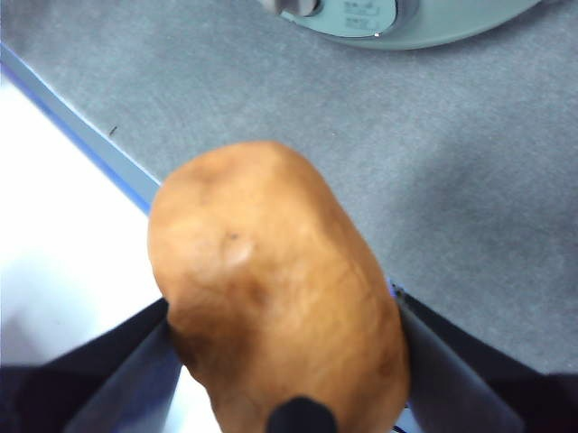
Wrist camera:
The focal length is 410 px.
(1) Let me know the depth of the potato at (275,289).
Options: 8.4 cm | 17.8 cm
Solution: 8.4 cm
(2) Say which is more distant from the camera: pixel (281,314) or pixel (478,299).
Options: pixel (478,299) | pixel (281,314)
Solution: pixel (478,299)
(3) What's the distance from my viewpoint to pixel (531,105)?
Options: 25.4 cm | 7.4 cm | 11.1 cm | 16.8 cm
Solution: 25.4 cm
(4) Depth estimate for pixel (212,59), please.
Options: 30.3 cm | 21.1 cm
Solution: 30.3 cm
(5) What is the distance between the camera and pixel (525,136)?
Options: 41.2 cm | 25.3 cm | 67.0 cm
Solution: 25.3 cm
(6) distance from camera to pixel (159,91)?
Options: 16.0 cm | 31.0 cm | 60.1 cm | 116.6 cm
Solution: 31.0 cm
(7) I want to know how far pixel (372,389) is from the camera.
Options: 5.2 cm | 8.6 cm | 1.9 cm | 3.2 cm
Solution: 8.6 cm
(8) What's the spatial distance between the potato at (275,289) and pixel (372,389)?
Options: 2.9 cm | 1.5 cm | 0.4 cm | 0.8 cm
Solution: 2.9 cm
